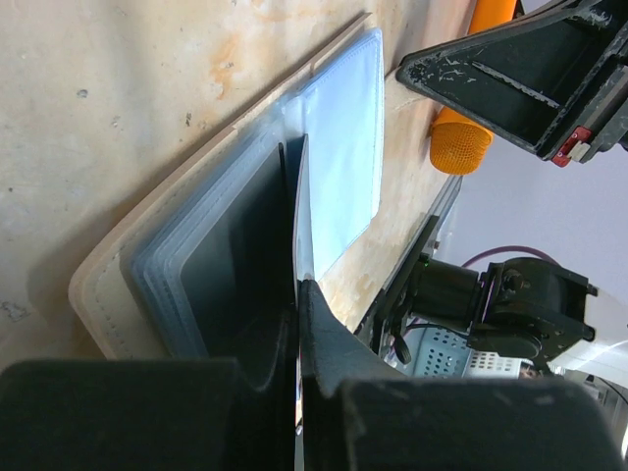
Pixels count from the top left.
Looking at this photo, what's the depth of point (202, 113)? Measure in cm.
10.3 centimeters.
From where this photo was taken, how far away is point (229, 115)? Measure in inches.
4.4 inches.
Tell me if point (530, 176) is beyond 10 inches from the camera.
Yes.
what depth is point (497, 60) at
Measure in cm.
21.3 centimeters.
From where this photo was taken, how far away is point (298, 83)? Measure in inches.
5.5 inches.
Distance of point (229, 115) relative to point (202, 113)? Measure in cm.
1.1 centimeters.
